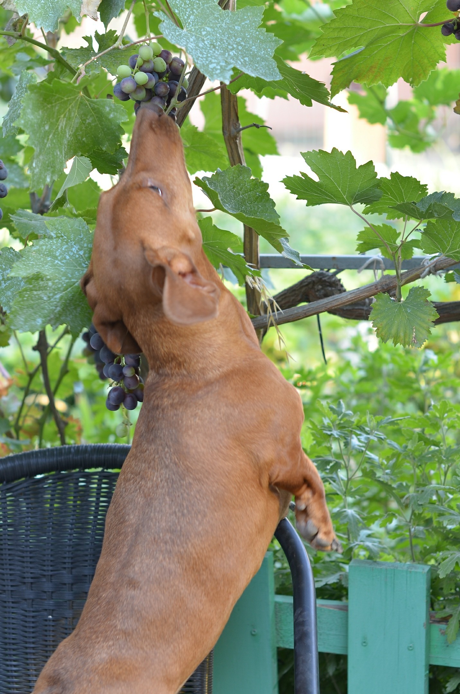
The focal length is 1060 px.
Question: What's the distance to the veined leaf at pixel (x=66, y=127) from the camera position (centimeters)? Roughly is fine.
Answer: 82 cm

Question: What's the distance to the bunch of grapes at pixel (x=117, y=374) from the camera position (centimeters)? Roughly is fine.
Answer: 85 cm

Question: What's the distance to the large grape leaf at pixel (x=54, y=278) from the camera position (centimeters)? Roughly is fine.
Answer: 80 cm

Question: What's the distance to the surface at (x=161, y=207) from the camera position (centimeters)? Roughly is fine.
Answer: 73 cm

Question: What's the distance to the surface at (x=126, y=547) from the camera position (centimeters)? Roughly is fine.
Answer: 75 cm

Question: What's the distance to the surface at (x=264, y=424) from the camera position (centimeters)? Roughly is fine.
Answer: 75 cm

